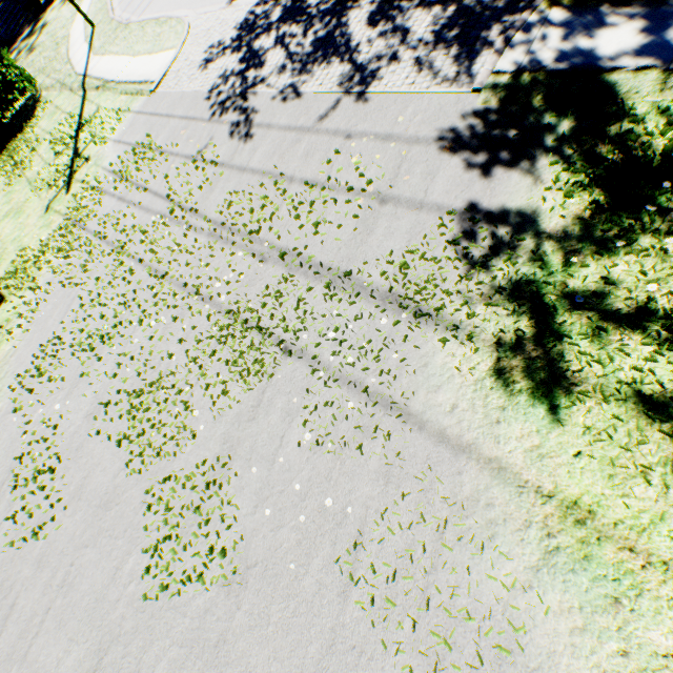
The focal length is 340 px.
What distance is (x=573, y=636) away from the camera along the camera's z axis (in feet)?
8.86

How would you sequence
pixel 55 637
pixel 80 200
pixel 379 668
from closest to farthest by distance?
1. pixel 379 668
2. pixel 55 637
3. pixel 80 200

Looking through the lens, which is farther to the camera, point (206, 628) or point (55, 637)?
point (55, 637)

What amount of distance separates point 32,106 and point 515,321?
874 inches

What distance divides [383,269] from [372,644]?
4.14m

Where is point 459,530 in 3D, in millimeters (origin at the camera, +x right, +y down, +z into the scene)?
(1184, 1875, 3252)

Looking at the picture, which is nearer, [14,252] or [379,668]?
[379,668]

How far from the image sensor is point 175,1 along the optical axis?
42.1 ft

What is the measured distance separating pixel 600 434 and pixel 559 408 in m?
0.37

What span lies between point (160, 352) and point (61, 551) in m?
3.25

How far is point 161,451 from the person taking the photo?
504 centimetres

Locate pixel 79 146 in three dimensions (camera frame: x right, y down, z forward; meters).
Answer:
(-8.48, -6.26, 11.09)

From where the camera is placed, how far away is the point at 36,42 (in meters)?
20.0

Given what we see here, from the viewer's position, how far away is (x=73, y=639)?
4.45 m

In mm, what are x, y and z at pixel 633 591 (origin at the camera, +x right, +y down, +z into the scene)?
(2350, 2017, 2662)

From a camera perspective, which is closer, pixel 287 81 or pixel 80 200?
pixel 287 81

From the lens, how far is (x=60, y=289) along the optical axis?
317 inches

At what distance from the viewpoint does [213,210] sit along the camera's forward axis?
679cm

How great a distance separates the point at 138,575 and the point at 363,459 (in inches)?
136

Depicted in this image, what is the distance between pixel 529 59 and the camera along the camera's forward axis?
493 cm

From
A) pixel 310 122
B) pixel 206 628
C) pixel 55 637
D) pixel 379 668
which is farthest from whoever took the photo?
pixel 310 122

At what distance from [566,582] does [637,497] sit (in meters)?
0.93

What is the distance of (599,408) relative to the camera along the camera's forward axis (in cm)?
317
